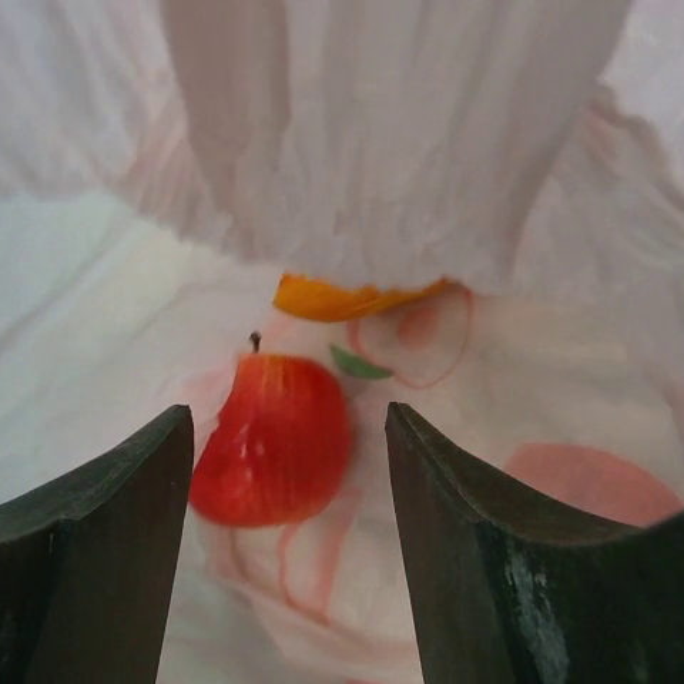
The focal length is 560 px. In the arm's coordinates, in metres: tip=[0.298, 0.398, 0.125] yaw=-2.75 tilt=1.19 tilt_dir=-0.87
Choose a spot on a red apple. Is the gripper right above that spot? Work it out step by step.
Red apple: at (272, 439)
Where the gripper would land: (452, 434)
Gap right in the image ≈ -0.045 m
Gap up in the image ≈ -0.002 m
Image right, in the arm's axes = (cos(yaw), sin(yaw)) = (cos(-2.75), sin(-2.75)) = (-0.924, -0.382)
Image up, in the arm's axes = (-sin(yaw), cos(yaw)) = (0.382, -0.924)
Move = gap right × image right + gap up × image up = -0.045 × (-0.924, -0.382) + (-0.002) × (0.382, -0.924) = (0.041, 0.019) m
New position = tip + move = (0.298, 0.398) + (0.041, 0.019) = (0.339, 0.417) m
Length of the move = √(0.041² + 0.019²) = 0.045 m
Lined up (within 0.02 m)? 0.045 ≥ 0.02, so no
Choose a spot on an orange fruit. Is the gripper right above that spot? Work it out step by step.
Orange fruit: at (351, 297)
Where the gripper would land: (452, 434)
Gap right in the image ≈ -0.027 m
Gap up in the image ≈ 0.057 m
Image right, in the arm's axes = (cos(yaw), sin(yaw)) = (cos(-2.75), sin(-2.75)) = (-0.924, -0.382)
Image up, in the arm's axes = (-sin(yaw), cos(yaw)) = (0.382, -0.924)
Move = gap right × image right + gap up × image up = -0.027 × (-0.924, -0.382) + 0.057 × (0.382, -0.924) = (0.047, -0.042) m
New position = tip + move = (0.298, 0.398) + (0.047, -0.042) = (0.345, 0.356) m
Length of the move = √(0.047² + (-0.042)²) = 0.063 m
Lined up (within 0.02 m)? 0.063 ≥ 0.02, so no
